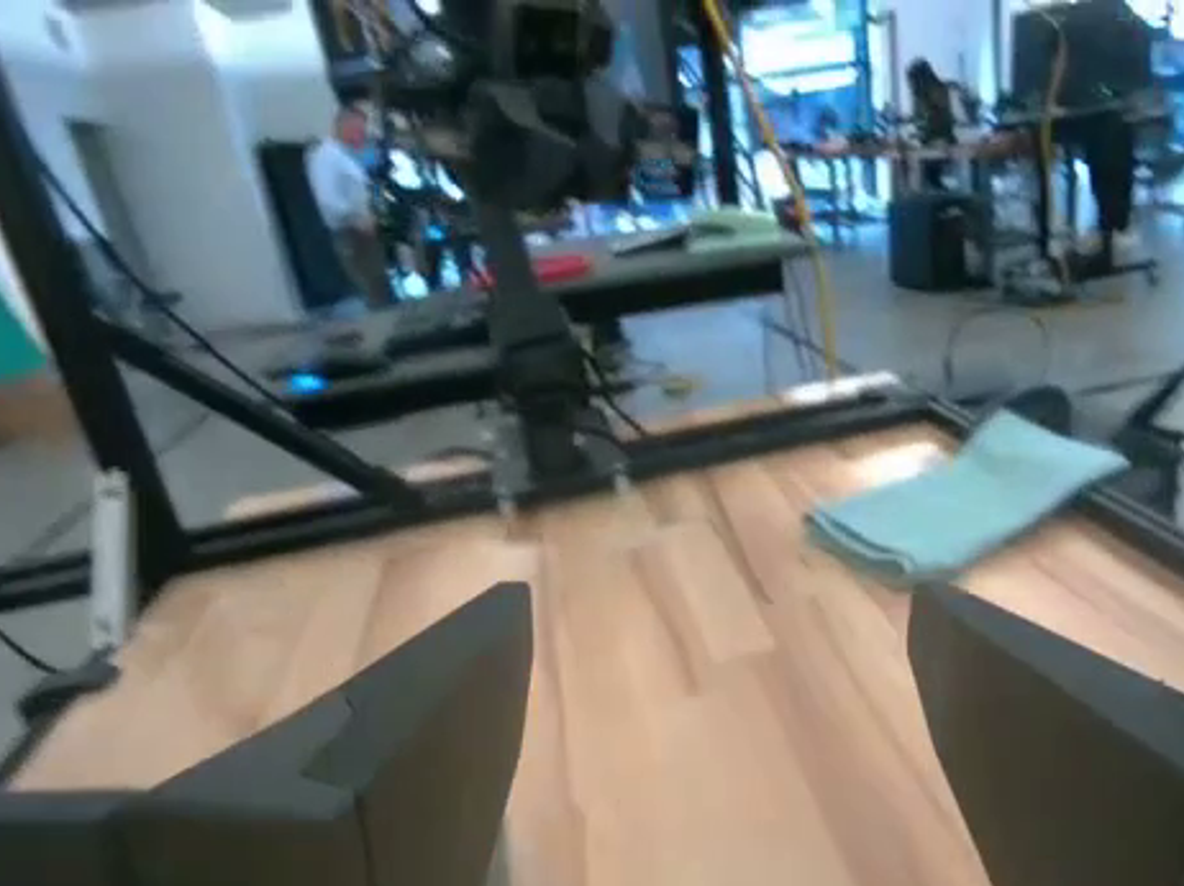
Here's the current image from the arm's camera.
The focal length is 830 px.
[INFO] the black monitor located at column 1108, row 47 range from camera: 421.1 cm
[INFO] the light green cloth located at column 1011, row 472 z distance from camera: 64.4 cm
